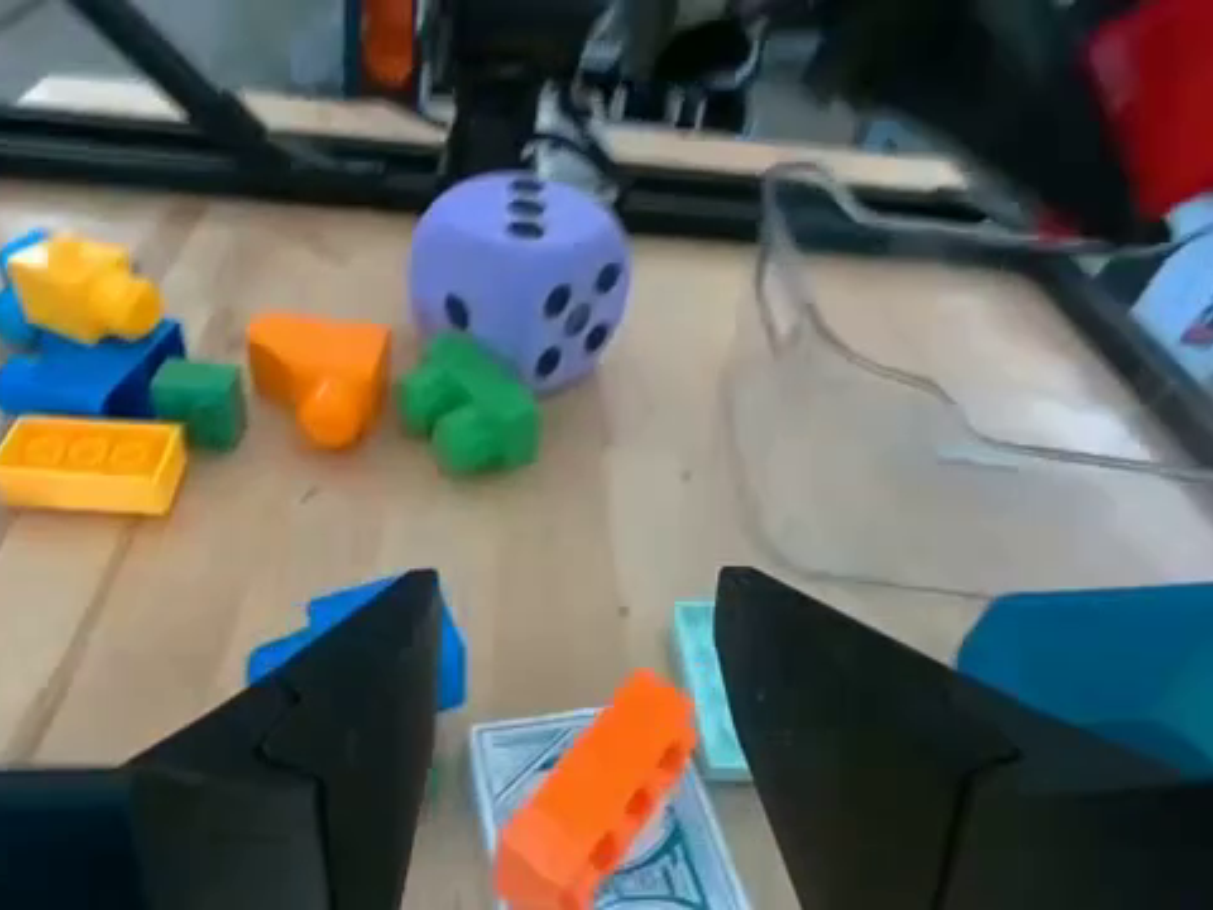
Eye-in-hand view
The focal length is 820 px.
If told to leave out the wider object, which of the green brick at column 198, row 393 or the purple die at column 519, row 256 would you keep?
the green brick

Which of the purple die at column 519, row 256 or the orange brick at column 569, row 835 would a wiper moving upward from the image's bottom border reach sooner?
the orange brick

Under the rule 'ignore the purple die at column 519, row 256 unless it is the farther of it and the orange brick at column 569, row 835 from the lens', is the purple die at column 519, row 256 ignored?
no

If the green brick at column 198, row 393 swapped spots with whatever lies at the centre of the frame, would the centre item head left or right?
left

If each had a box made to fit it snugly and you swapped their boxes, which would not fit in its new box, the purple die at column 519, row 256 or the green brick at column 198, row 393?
the purple die

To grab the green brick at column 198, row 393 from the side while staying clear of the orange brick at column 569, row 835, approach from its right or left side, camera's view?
left

